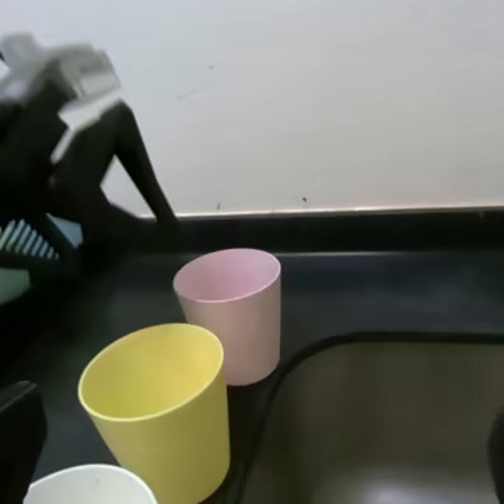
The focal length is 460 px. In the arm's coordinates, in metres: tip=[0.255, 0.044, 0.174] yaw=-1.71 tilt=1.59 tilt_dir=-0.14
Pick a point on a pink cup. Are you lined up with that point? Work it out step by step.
Pink cup: at (234, 315)
Going straight down, the gripper lands: below the picture
Error right in the picture: about -0.040 m
Error up in the picture: about 0.181 m
Picture right, in the arm's axes = (cos(yaw), sin(yaw)) = (cos(-1.71), sin(-1.71)) = (-0.139, -0.990)
Picture up, in the arm's axes = (-sin(yaw), cos(yaw)) = (0.990, -0.139)
Move = error right * picture right + error up * picture up = -0.040 * (-0.139, -0.990) + 0.181 * (0.990, -0.139) = (0.185, 0.014) m
Goal = tip + move = (0.255, 0.044) + (0.185, 0.014) = (0.440, 0.058) m
Distance to move = sqrt(0.185^2 + 0.014^2) = 0.186 m
Lined up (within 0.02 m)? 0.186 >= 0.02, so no
